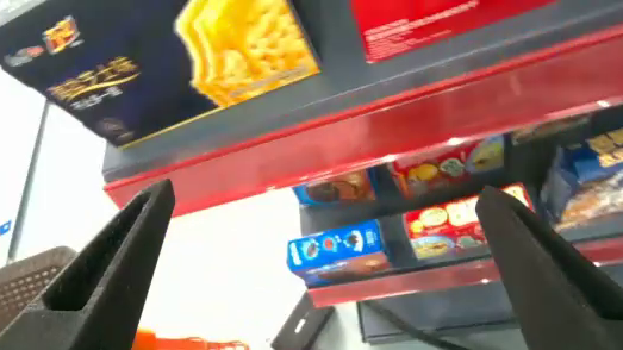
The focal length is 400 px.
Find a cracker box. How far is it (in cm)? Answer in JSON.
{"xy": [142, 64], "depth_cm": 21.5}
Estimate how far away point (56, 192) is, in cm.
161.0
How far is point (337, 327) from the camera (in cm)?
104.1
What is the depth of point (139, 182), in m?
0.273
